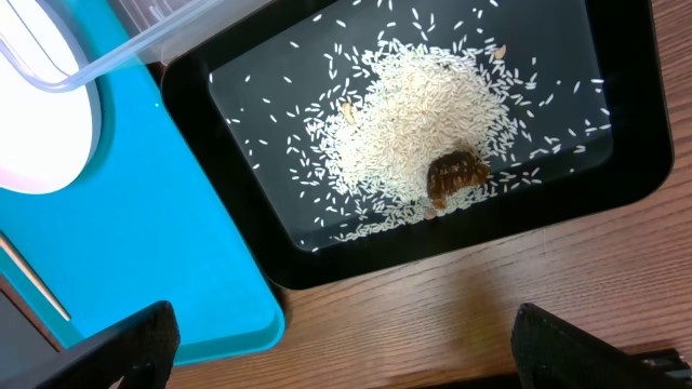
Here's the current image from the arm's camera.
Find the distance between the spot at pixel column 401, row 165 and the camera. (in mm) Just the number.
255

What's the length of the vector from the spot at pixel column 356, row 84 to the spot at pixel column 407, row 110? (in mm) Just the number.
39

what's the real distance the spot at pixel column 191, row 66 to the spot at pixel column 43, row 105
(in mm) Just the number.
158

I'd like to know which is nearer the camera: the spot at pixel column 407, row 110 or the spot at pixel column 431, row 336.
spot at pixel column 407, row 110

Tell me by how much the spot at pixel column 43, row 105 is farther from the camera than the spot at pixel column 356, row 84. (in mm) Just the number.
52

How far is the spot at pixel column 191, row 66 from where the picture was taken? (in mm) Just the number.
239

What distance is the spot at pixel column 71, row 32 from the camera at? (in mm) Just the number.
252

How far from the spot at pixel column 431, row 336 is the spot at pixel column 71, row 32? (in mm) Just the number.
378

